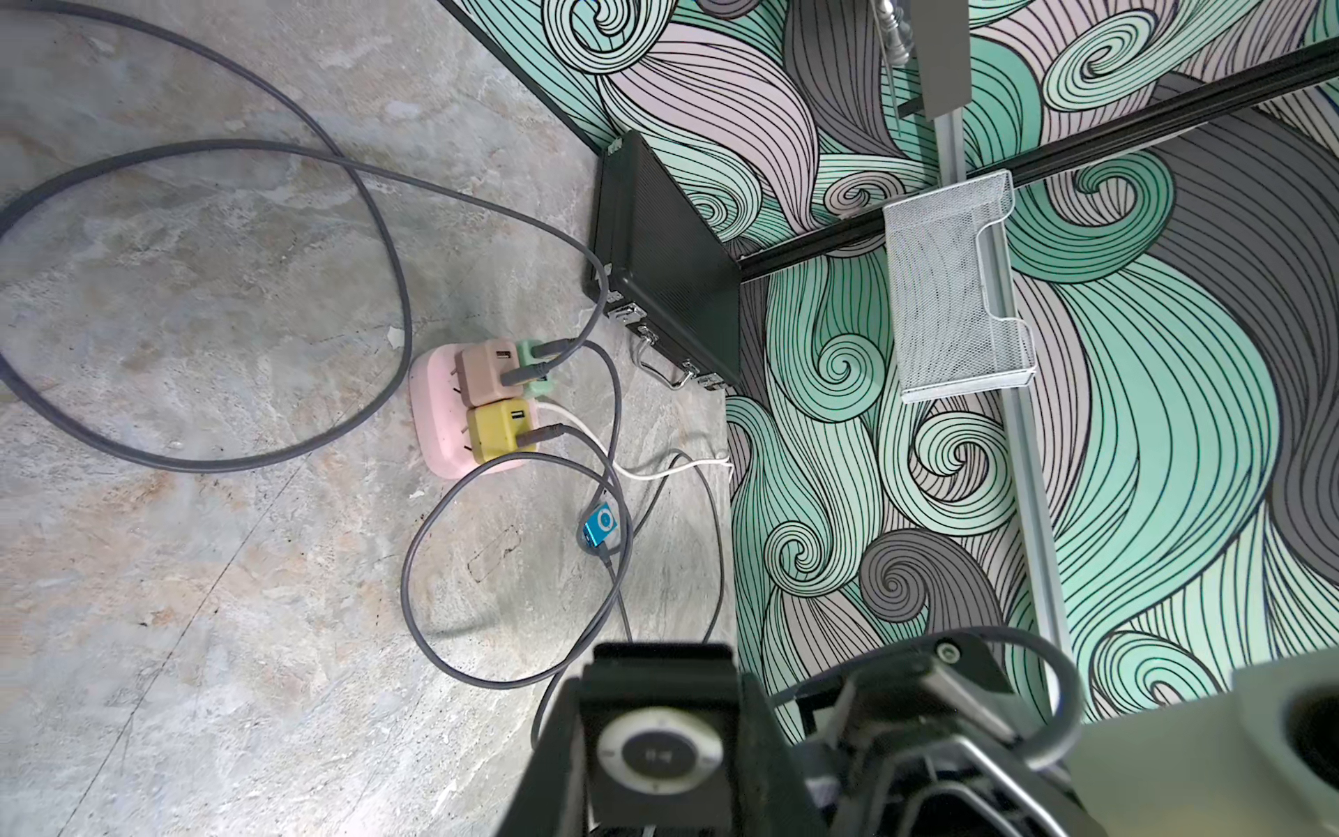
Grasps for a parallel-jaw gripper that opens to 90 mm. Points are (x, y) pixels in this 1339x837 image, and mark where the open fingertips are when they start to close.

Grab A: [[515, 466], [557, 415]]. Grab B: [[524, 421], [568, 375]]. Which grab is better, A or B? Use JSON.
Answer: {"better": "A", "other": "misses"}

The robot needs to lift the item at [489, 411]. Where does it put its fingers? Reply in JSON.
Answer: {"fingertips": [[530, 324], [561, 394]]}

